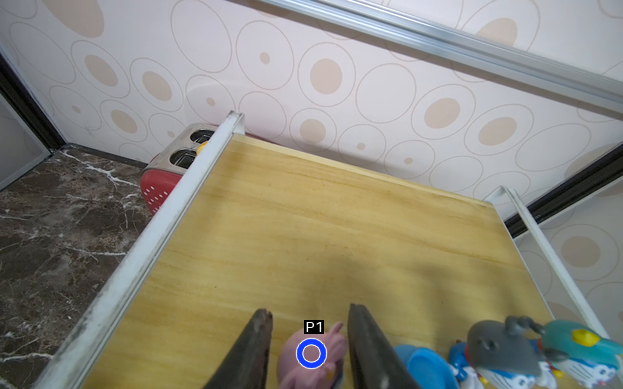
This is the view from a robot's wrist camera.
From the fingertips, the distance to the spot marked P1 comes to 1.3 centimetres.
